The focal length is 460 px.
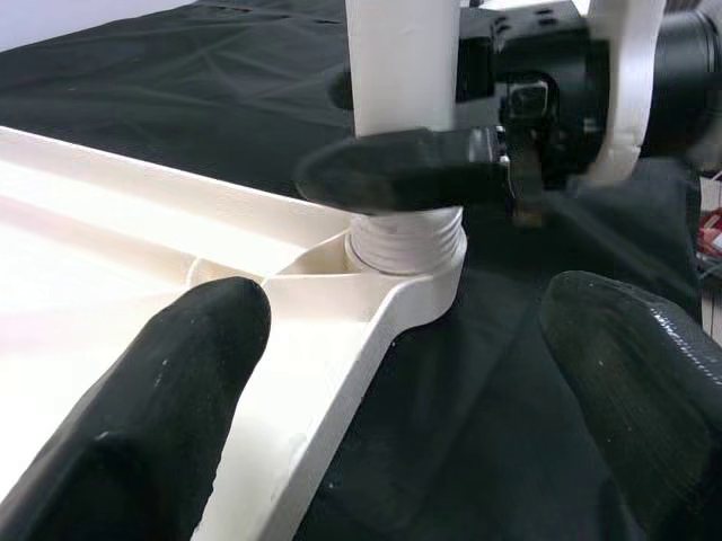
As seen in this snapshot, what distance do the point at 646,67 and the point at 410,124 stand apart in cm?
6.9

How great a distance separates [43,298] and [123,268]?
0.04 meters

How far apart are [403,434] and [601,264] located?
133 millimetres

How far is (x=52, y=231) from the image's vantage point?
24.2 cm

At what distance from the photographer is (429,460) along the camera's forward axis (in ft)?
0.54

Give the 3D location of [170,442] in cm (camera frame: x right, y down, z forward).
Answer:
(-2.6, 2.3, 6.1)

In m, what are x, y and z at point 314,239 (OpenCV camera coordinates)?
(-0.023, -0.014, 0.216)

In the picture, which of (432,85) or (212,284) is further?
(432,85)

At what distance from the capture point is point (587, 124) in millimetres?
136

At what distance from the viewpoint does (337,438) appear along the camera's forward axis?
15.8cm

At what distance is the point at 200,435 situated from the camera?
0.224 feet

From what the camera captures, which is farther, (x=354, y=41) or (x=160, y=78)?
(x=160, y=78)

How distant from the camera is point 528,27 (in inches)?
5.66

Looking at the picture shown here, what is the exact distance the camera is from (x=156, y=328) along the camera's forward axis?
7.2 cm

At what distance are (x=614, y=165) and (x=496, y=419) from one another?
0.323 ft

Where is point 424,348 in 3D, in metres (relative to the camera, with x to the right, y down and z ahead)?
(0.026, 0.035, 0.197)

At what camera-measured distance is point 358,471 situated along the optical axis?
16.2 cm

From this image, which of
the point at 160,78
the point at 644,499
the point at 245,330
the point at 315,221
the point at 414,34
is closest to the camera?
the point at 644,499

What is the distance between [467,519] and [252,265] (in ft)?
0.44

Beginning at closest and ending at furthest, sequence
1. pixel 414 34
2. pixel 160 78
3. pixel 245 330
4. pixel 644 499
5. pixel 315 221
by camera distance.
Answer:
1. pixel 644 499
2. pixel 245 330
3. pixel 414 34
4. pixel 315 221
5. pixel 160 78

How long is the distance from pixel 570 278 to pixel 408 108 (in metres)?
0.08

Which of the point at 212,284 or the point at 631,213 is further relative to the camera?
the point at 631,213

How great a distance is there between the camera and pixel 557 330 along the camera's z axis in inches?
3.66
